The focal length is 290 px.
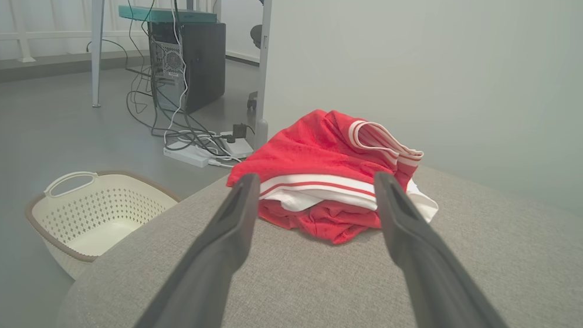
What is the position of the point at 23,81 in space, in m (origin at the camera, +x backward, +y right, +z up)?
(-1.861, -1.665, 0.514)

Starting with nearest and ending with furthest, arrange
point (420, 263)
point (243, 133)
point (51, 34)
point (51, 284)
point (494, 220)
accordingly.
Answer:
point (420, 263)
point (494, 220)
point (51, 284)
point (243, 133)
point (51, 34)

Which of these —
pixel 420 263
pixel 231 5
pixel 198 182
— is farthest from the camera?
pixel 231 5

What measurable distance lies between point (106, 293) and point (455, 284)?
0.277 m

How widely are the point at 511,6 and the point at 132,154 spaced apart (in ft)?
4.489

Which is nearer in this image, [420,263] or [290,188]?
[420,263]

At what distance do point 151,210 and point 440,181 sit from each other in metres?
0.678

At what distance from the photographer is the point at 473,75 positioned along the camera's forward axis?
2.092ft

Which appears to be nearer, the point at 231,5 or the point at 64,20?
the point at 64,20

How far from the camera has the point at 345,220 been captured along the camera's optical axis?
11.63 inches

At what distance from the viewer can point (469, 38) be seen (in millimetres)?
611

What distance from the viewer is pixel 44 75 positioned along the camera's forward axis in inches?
75.46

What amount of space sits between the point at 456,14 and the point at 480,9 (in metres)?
0.050

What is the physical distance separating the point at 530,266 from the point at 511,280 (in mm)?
41

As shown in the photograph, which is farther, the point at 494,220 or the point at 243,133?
the point at 243,133

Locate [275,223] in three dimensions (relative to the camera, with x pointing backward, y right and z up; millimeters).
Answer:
(-323, -16, -64)

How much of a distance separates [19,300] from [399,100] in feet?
3.131

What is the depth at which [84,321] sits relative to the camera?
0.759 ft

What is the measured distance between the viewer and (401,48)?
27.17 inches

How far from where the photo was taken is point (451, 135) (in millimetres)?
711

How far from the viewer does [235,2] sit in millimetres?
2249

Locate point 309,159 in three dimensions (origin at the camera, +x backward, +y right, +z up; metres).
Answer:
(-0.302, 0.018, 0.004)

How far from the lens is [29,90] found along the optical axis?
173.9 centimetres
